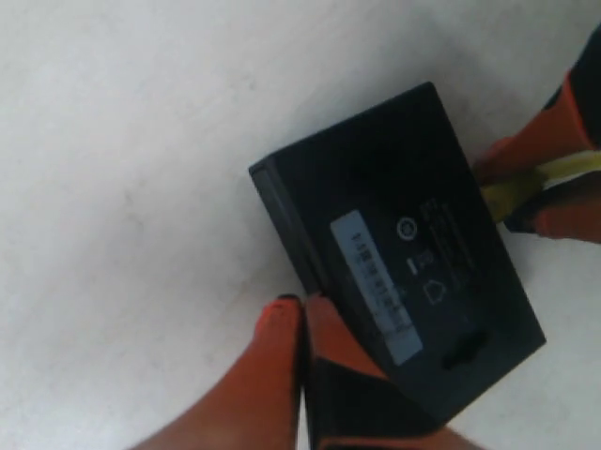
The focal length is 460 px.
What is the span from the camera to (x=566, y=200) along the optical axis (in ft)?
0.417

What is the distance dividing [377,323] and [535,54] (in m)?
0.117

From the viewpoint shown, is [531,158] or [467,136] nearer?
[531,158]

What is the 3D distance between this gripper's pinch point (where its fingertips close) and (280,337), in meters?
0.029

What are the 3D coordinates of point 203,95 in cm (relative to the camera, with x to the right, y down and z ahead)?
(-2.9, -3.3, 14.1)

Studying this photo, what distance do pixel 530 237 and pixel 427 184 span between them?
0.060 metres

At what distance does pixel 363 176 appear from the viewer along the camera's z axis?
12.0cm

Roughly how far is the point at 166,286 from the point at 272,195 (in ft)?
0.143

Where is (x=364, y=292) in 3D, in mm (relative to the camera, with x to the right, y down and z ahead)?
(16, 23, 117)

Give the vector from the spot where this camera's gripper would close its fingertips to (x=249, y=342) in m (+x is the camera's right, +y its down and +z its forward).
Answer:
(-0.017, 0.010, 0.019)

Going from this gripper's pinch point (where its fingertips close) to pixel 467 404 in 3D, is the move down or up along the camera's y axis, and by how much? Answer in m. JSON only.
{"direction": "down", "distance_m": 0.022}

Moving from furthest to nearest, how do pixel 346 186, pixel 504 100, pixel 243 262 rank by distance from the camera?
pixel 504 100, pixel 243 262, pixel 346 186

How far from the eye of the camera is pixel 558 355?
0.160m

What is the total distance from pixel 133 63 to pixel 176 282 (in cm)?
6.6

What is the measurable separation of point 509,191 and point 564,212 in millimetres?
23

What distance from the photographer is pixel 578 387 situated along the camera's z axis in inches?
6.35

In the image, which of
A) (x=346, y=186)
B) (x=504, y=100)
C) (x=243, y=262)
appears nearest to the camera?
(x=346, y=186)

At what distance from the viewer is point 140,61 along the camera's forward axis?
0.453 feet

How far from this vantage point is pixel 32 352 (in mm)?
126

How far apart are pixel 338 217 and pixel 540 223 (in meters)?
0.063

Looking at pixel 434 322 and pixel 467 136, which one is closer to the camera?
pixel 434 322

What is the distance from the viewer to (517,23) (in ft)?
0.548

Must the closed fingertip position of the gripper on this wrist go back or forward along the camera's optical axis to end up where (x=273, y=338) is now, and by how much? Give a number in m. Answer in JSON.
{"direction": "back", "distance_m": 0.028}

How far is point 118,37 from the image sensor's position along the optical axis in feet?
0.450

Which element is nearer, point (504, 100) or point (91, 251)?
point (91, 251)

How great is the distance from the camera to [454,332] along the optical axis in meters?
0.124

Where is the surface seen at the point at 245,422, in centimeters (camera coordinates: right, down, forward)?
(-0.8, 3.0, 6.5)
